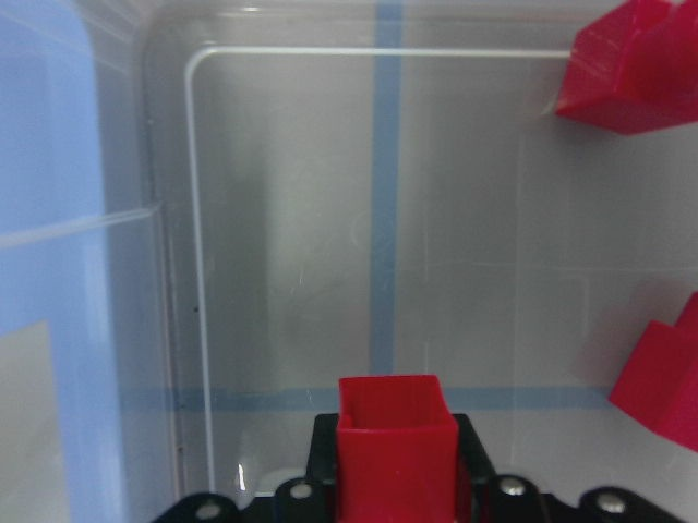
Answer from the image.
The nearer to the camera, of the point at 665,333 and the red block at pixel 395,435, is the red block at pixel 395,435.
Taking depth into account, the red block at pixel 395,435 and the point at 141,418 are ten centimetres apart.
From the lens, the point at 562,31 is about nineteen centimetres away.
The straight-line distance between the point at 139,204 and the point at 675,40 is eighteen centimetres.
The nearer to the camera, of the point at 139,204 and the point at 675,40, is the point at 675,40.
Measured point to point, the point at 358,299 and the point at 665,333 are twelve centimetres apart.
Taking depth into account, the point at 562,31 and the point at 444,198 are eight centimetres apart.
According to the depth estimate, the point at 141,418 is nineteen centimetres from the camera.
